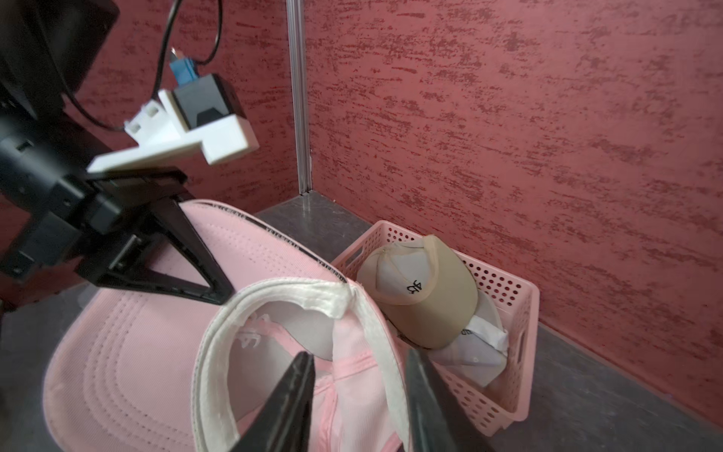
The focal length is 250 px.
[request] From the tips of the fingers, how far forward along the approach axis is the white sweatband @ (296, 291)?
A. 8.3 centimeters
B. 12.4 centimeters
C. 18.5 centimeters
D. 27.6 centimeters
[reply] A
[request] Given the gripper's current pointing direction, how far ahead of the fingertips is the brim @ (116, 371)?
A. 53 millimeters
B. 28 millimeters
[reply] A
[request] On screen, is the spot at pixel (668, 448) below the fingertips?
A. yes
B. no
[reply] A
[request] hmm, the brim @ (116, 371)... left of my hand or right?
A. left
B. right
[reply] A
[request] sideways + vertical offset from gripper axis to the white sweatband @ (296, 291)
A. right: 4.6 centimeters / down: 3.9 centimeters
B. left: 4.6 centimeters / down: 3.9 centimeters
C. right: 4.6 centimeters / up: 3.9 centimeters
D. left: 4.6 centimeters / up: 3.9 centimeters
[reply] B
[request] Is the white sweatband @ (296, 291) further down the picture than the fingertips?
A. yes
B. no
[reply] B
